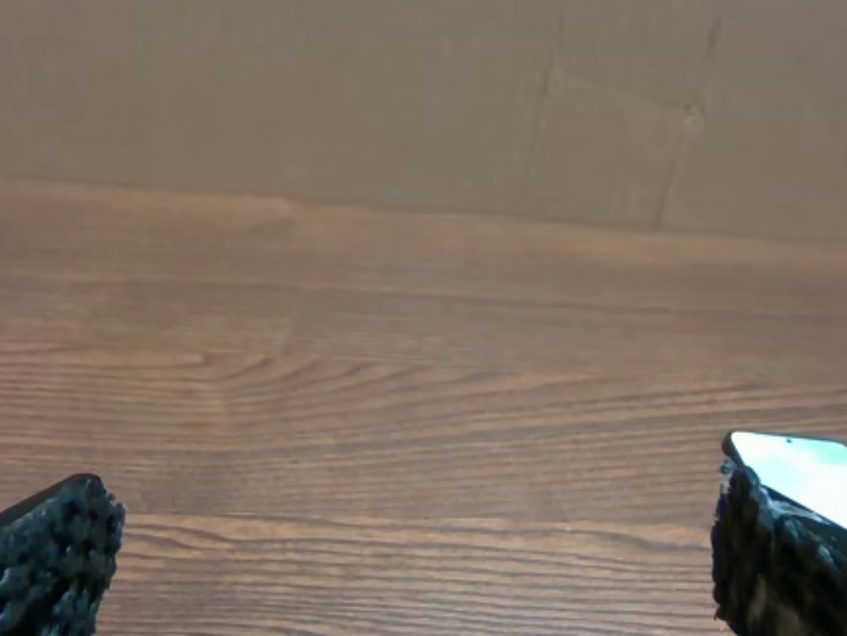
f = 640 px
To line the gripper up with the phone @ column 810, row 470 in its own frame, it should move 21.7cm to the right and 17.6cm down.
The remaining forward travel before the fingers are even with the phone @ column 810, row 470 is 20.2cm.
